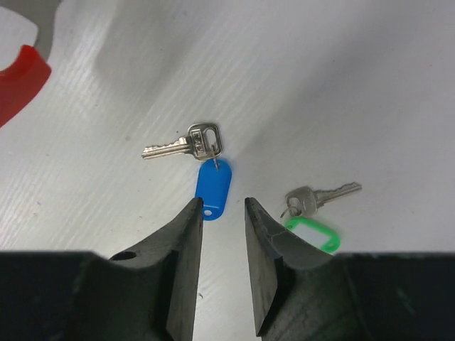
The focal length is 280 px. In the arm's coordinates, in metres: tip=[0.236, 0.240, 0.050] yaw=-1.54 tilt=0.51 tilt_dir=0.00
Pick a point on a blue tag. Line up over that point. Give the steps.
Blue tag: pixel (214, 181)
Spot straight below the gripper: (223, 176)
Gap right in the picture: about -0.006 m
Gap up in the picture: about -0.003 m
Picture right, in the arm's axes = (cos(yaw), sin(yaw)) = (cos(-1.54), sin(-1.54)) = (0.031, -1.000)
Picture up, in the arm's axes = (-sin(yaw), cos(yaw)) = (1.000, 0.031)
Move = gap right * picture right + gap up * picture up = -0.006 * (0.031, -1.000) + (-0.003) * (1.000, 0.031) = (-0.003, 0.006) m
Target = tip + move = (0.236, 0.240) + (-0.003, 0.006) = (0.233, 0.246) m
Distance to move = sqrt((-0.003)^2 + 0.006^2) = 0.007 m
Lined up before the move (within 0.02 m)? 0.007 < 0.02, so yes
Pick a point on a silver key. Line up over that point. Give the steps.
Silver key: pixel (195, 143)
Spot straight below the gripper: (223, 176)
Gap right in the picture: about -0.018 m
Gap up in the picture: about 0.022 m
Picture right, in the arm's axes = (cos(yaw), sin(yaw)) = (cos(-1.54), sin(-1.54)) = (0.031, -1.000)
Picture up, in the arm's axes = (-sin(yaw), cos(yaw)) = (1.000, 0.031)
Move = gap right * picture right + gap up * picture up = -0.018 * (0.031, -1.000) + 0.022 * (1.000, 0.031) = (0.021, 0.019) m
Target = tip + move = (0.236, 0.240) + (0.021, 0.019) = (0.257, 0.259) m
Distance to move = sqrt(0.021^2 + 0.019^2) = 0.028 m
Lined up before the move (within 0.02 m)? 0.028 >= 0.02, so no
